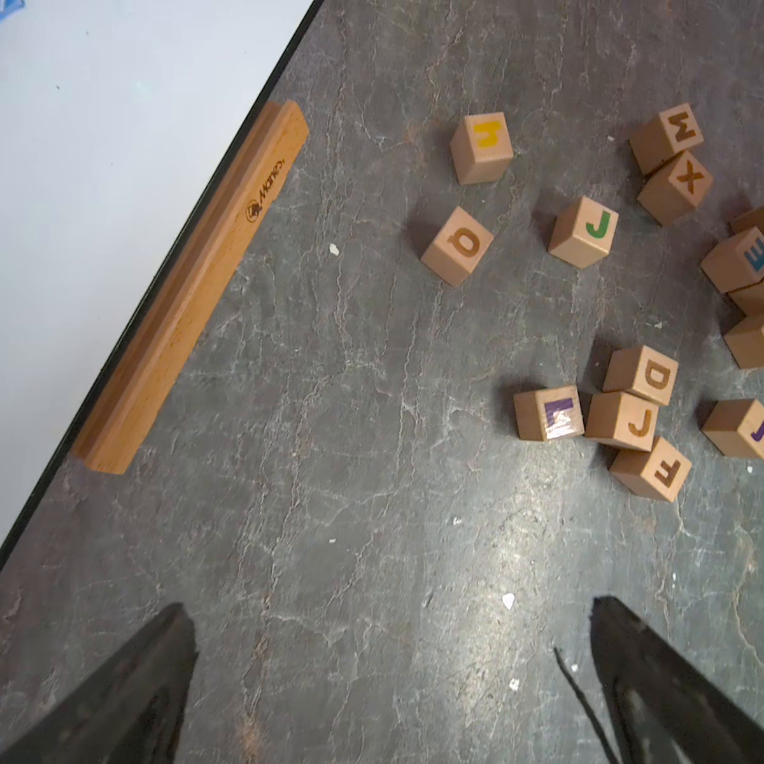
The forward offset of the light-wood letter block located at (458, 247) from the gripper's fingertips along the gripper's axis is 0.208 m.
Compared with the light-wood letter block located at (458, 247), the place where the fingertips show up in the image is lower.
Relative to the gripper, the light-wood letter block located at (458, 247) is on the right.
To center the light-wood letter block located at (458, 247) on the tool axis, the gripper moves 0.041 m to the right and 0.036 m up.
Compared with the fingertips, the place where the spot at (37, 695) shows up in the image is lower.
